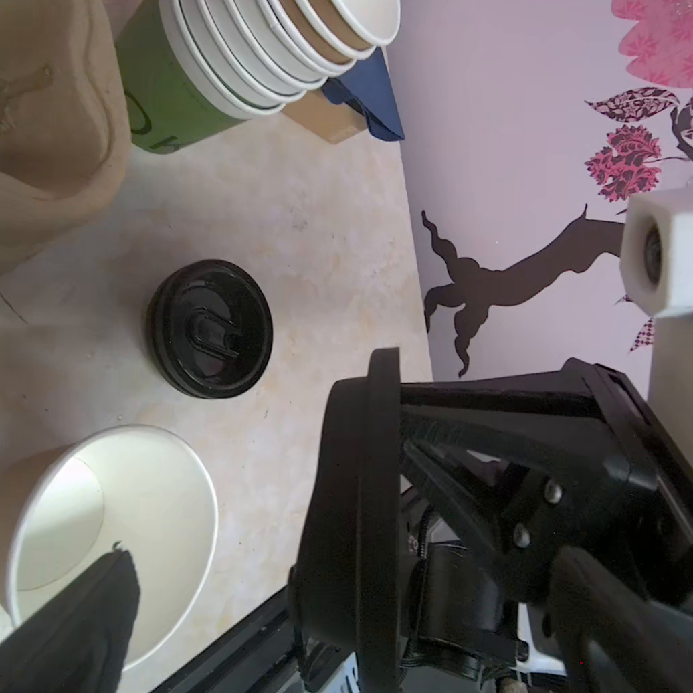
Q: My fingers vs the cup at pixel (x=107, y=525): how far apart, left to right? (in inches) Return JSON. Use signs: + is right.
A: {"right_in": -5.2}
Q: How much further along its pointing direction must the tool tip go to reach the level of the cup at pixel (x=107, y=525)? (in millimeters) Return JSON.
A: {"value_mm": 120}
